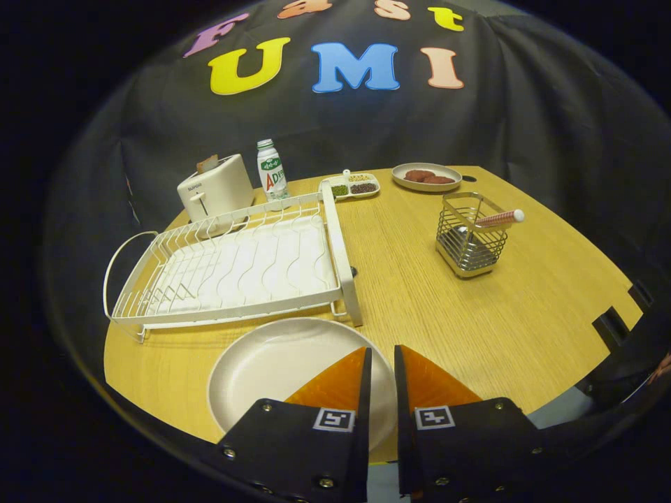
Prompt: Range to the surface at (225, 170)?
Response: About 16.9 inches.

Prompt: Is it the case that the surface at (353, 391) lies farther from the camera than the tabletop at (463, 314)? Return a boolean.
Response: False

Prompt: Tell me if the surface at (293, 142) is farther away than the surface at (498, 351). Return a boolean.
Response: True

